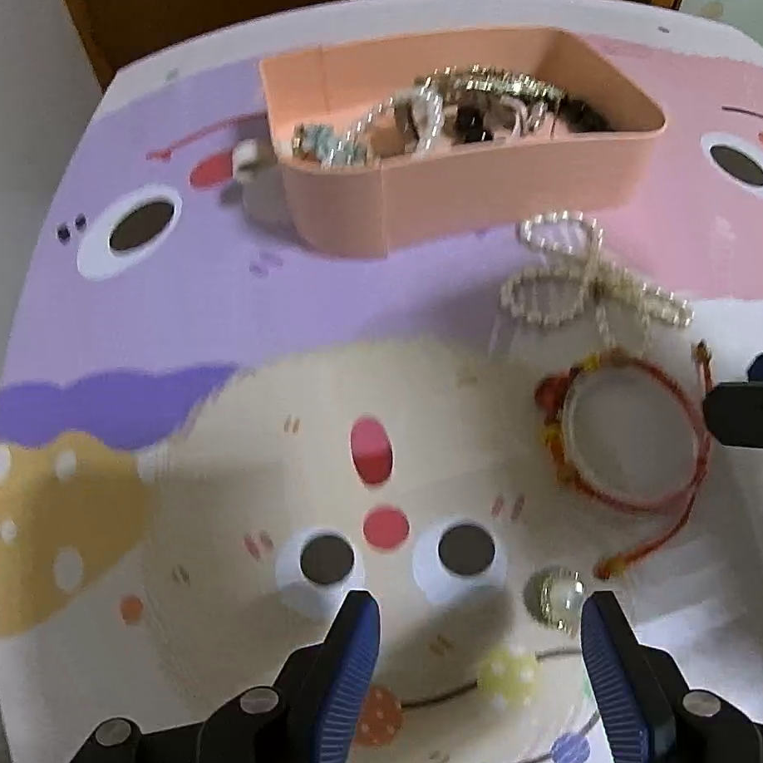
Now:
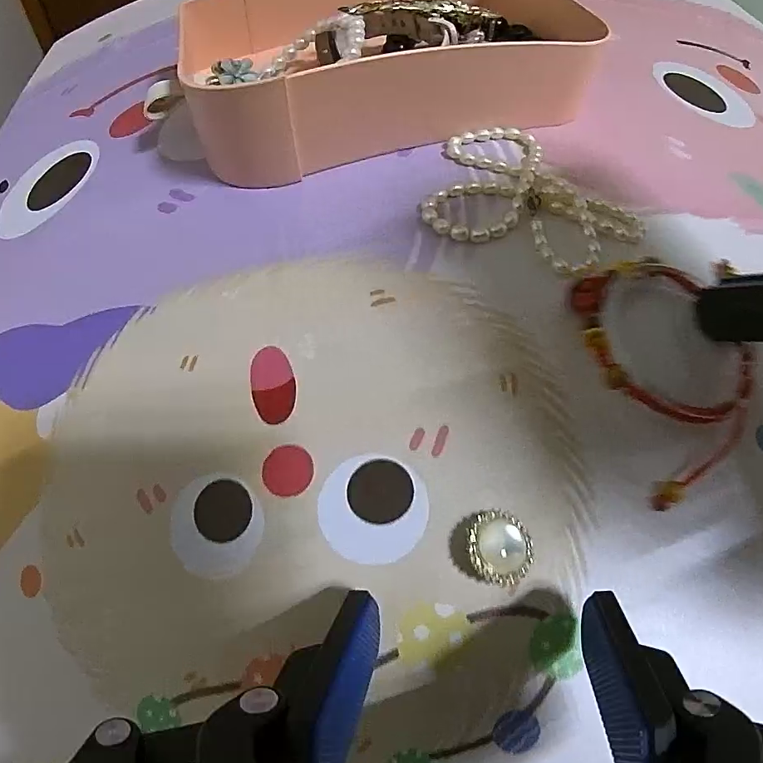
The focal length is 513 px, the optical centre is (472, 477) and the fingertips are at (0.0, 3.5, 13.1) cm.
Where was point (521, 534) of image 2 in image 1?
[582, 588]
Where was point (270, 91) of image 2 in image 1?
[366, 181]
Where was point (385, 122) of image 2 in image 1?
[466, 207]
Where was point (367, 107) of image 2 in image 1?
[451, 195]
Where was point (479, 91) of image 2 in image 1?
[550, 180]
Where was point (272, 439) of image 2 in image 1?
[371, 499]
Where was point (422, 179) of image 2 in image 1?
[498, 261]
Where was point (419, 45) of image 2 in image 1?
[495, 130]
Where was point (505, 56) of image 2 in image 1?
[576, 150]
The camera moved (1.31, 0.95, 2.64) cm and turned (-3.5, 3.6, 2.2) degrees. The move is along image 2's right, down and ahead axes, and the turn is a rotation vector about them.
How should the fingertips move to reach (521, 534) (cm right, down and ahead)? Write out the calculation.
Same point in image 1: (582, 588)
Lens distortion: too large to triangulate
Depth ≈ 13.6 cm
Right of the camera = (x − centre x) × depth ÷ focal length = (521 − 472) × 13.6 ÷ 513 = 1.3 cm
Down from the camera = (y − centre y) × depth ÷ focal length = (534 − 477) × 13.6 ÷ 513 = 1.5 cm
Offset = (right, down, depth) − fingertips = (1.3, 1.5, 13.6) − (0.0, 3.5, 13.1) = (1.3, -2.0, 0.5) cm
Between the fingers? maybe
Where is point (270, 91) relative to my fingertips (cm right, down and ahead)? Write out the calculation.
Same point in image 1: (366, 181)
Lens distortion: too large to triangulate
Depth ≈ 11.6 cm
Right of the camera ≈ -6.3 cm
Down from the camera ≈ -12.0 cm
Offset = (right, down, depth) − fingertips = (-6.3, -12.0, 11.6) − (0.0, 3.5, 13.1) = (-6.3, -15.5, -1.5) cm
Between the fingers? no
